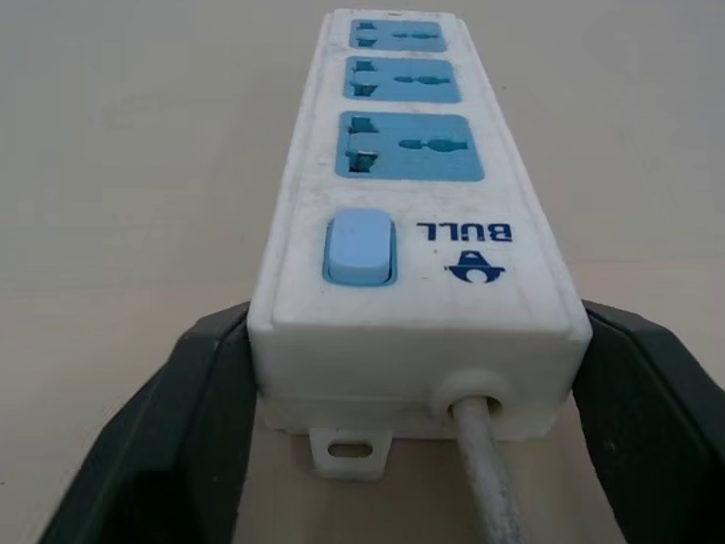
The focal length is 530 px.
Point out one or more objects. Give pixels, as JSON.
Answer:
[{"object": "cord", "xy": [489, 490]}]

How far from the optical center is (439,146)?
0.12 meters

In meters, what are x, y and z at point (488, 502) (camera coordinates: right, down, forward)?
(0.019, 0.034, 0.077)

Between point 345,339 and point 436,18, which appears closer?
point 345,339

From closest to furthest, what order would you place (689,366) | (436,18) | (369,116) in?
(689,366)
(369,116)
(436,18)

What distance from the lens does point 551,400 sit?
8.9 centimetres

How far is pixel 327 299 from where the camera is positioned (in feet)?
0.27

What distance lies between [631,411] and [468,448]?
2.5 cm

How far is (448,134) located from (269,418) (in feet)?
0.24

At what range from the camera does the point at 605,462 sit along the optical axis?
7.9 centimetres

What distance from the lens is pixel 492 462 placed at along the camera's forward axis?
0.08 m

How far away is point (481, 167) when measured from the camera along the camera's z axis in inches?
4.40

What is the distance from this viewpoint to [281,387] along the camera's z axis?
0.09 meters

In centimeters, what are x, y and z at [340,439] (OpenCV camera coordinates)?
(-0.4, 3.0, 9.5)

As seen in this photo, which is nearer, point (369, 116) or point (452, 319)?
point (452, 319)

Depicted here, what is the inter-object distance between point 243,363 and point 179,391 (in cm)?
1.6

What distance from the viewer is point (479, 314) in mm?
81
